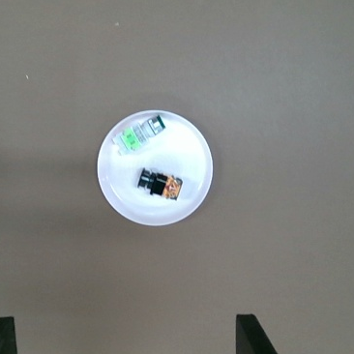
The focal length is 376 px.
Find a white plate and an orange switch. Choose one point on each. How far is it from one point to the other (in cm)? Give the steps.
White plate: at (192, 207), depth: about 60.8 cm
Orange switch: at (159, 185), depth: about 59.3 cm
Offset in the image plane: about 6.5 cm
Depth offset = 60.8 - 59.3 = 1.5 cm
Straight-line distance = sqrt(offset in the image plane^2 + depth offset^2) = sqrt(6.5^2 + 1.5^2) = 6.7 cm
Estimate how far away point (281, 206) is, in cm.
61.2
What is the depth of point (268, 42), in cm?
57.3
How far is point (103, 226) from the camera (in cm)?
63.9
